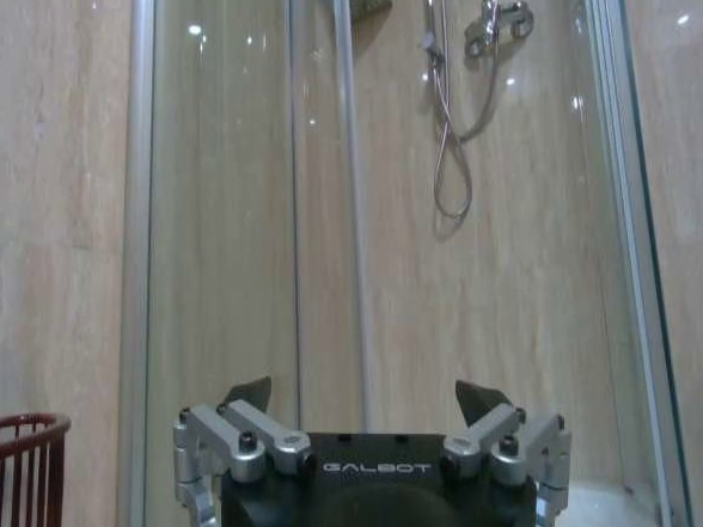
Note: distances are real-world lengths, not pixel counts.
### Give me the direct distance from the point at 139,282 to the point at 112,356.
11.4 cm.

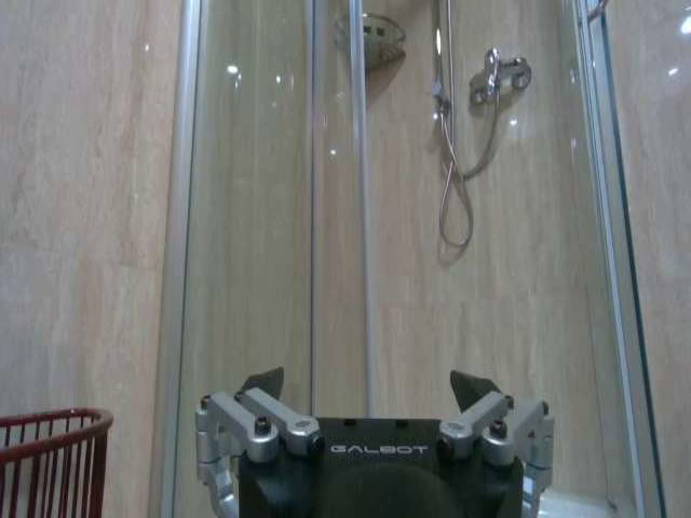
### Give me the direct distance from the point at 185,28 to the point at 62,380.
67.5 cm.

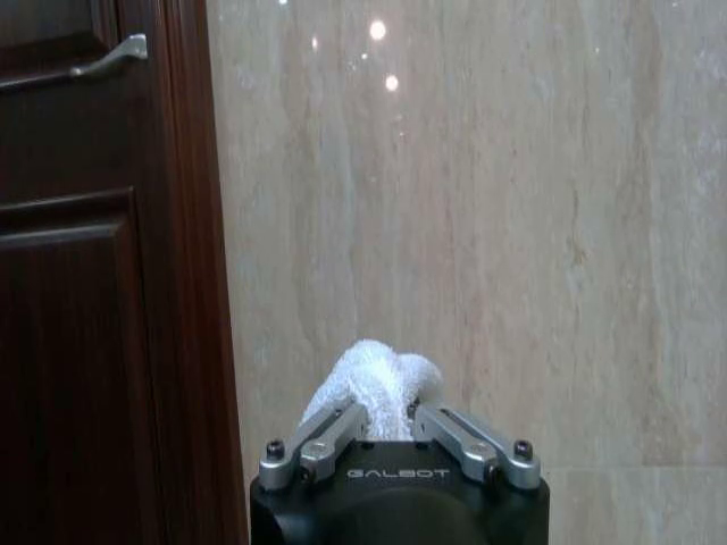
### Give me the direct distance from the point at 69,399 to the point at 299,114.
51.0 cm.

